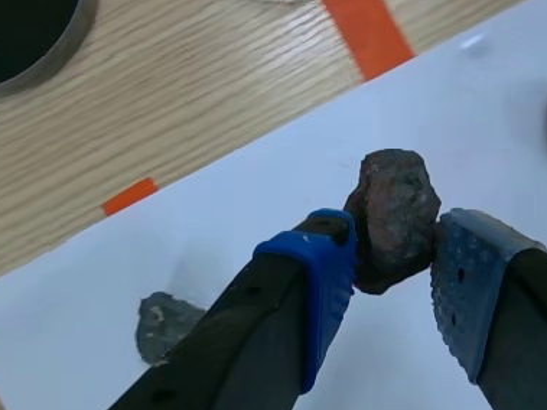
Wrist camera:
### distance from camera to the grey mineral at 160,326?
17.7 cm

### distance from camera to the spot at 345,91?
20.1 cm

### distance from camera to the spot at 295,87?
20.2 cm

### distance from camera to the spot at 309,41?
20.3 cm

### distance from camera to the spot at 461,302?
12.4 cm

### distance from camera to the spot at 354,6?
20.3 cm

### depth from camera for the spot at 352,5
20.4 cm

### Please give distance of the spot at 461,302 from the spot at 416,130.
8.8 cm

